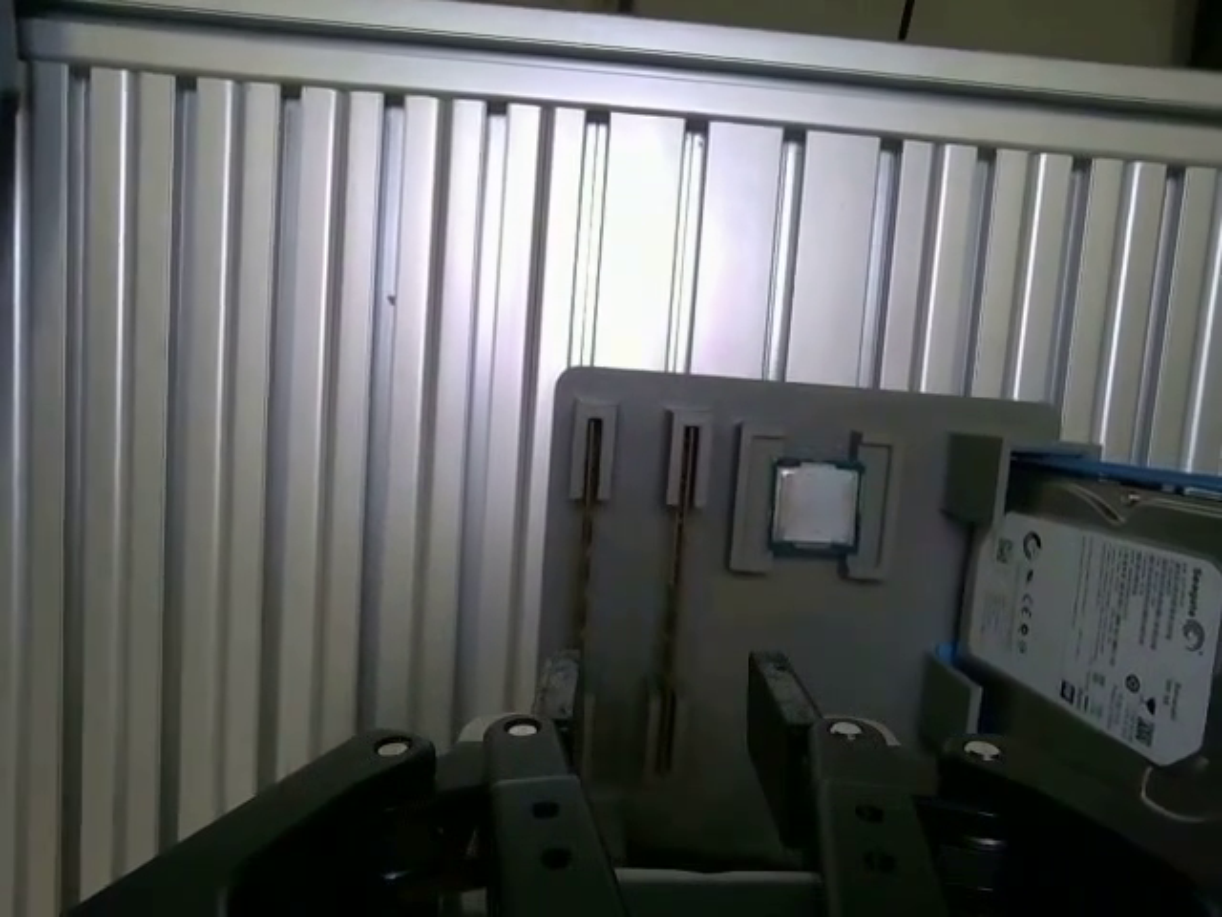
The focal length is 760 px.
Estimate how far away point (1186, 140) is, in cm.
30.3
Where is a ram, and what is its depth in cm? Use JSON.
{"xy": [680, 574], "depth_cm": 29.8}
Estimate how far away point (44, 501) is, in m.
0.300
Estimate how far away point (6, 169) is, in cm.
28.6
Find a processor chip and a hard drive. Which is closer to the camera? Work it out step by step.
Processor chip: pixel (814, 509), depth ~ 29.1 cm
Hard drive: pixel (1089, 631), depth ~ 23.1 cm
Depths: 23.1 < 29.1
Closer to the camera: hard drive
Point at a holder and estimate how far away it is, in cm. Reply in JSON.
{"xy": [917, 631], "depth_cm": 30.7}
